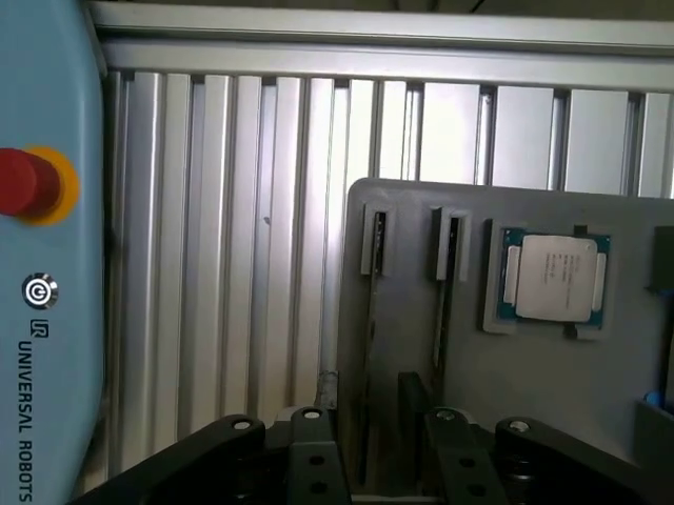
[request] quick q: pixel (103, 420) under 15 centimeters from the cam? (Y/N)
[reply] N
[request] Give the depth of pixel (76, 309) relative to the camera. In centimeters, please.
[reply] 19.5 centimeters
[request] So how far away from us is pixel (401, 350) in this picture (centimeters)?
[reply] 22.1 centimeters
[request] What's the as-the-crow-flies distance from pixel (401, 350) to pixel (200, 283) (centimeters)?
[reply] 11.7 centimeters
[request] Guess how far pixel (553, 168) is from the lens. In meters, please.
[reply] 0.224 meters
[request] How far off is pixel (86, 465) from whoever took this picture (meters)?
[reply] 0.237 meters
